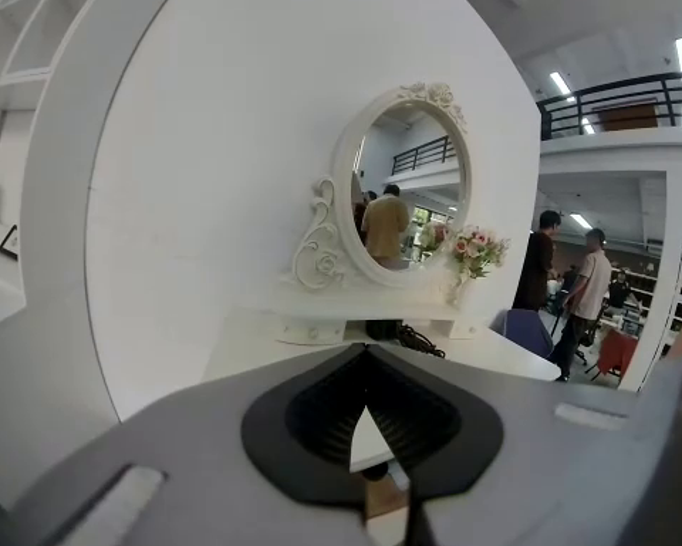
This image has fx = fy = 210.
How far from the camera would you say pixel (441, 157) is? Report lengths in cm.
roughly 66.0 centimeters

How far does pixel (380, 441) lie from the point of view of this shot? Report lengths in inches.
roughly 11.6 inches

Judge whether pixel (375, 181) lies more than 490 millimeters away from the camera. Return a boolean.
true

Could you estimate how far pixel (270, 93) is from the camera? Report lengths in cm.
roughly 45.4 centimeters

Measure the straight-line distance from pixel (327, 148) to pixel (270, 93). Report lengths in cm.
roughly 22.6 centimeters

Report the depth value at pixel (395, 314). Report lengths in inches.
roughly 23.0 inches

